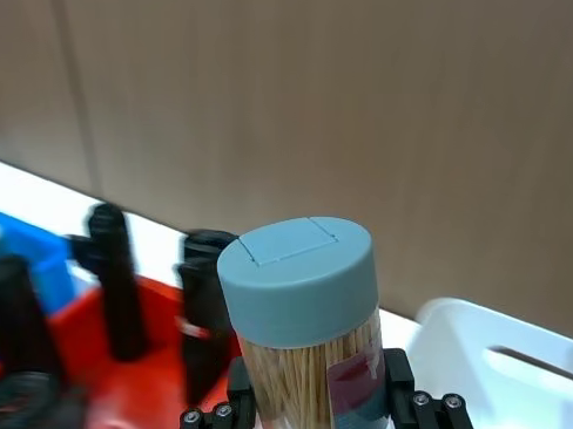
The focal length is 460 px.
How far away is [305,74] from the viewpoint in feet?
1.474

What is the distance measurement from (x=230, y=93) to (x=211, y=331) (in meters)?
0.261

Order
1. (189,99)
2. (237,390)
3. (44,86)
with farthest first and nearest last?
1. (44,86)
2. (189,99)
3. (237,390)

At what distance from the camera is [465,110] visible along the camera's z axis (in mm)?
388

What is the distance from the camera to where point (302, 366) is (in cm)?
12.4

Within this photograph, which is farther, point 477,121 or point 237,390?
point 477,121

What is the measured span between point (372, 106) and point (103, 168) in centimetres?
42.0

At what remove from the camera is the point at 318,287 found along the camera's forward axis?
0.387 ft

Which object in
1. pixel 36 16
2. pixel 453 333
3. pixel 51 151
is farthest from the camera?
pixel 51 151

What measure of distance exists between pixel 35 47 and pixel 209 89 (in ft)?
0.912

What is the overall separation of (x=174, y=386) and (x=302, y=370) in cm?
34.7

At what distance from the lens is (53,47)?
60.7 centimetres

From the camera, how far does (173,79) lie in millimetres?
535

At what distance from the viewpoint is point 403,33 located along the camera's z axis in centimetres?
38.6

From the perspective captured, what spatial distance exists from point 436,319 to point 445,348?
0.037m

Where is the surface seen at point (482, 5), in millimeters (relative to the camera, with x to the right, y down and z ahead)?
(149, -160, 347)

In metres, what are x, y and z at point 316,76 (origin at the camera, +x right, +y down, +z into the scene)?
(0.029, -0.132, 0.445)

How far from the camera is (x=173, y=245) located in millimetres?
626

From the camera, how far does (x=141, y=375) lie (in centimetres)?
44.2

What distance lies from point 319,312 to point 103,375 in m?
0.390

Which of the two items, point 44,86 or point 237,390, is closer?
point 237,390

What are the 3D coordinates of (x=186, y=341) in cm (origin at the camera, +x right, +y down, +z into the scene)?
(-8.2, 10.4, 37.9)

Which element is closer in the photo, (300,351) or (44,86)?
(300,351)
